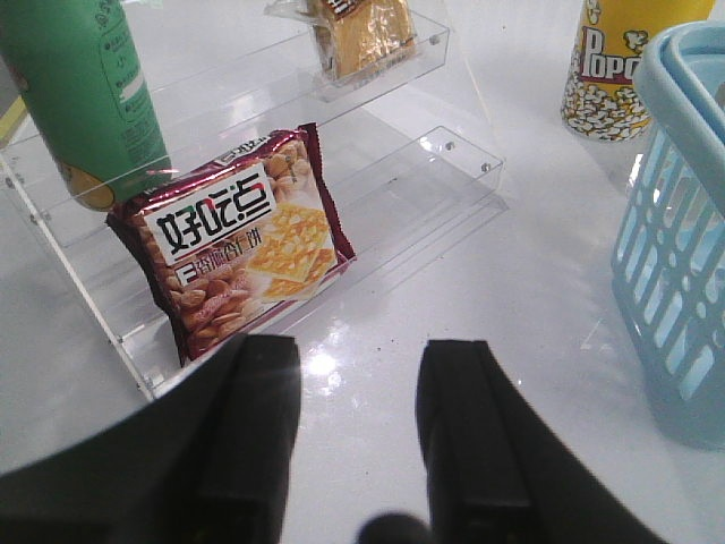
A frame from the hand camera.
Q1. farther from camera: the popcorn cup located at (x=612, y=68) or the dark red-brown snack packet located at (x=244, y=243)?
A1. popcorn cup

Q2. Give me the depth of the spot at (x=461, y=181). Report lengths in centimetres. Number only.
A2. 53.6

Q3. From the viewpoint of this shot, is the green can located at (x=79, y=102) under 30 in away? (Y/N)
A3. Y.

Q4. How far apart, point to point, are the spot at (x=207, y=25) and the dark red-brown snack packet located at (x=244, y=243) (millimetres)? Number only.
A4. 520

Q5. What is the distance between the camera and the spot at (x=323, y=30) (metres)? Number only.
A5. 0.430

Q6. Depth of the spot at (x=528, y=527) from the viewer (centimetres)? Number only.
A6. 6.7

